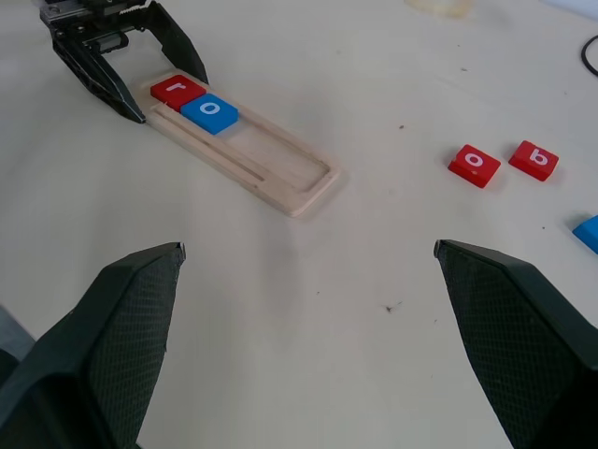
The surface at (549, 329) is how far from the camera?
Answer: Looks like 2.4 in.
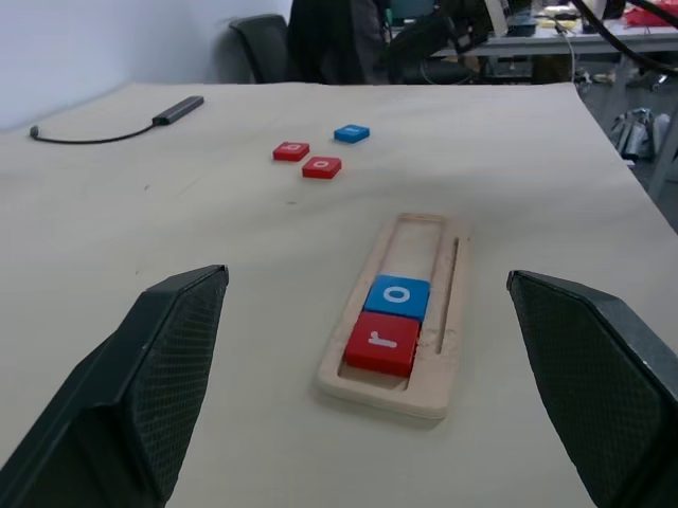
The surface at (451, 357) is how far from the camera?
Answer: Looks like 7.2 in.
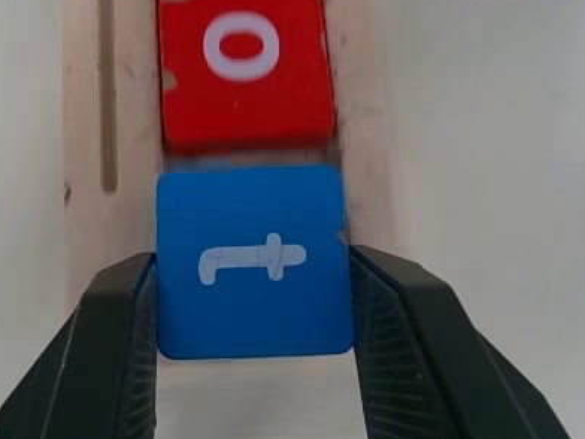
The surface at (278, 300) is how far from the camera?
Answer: Looks like 3.6 in.
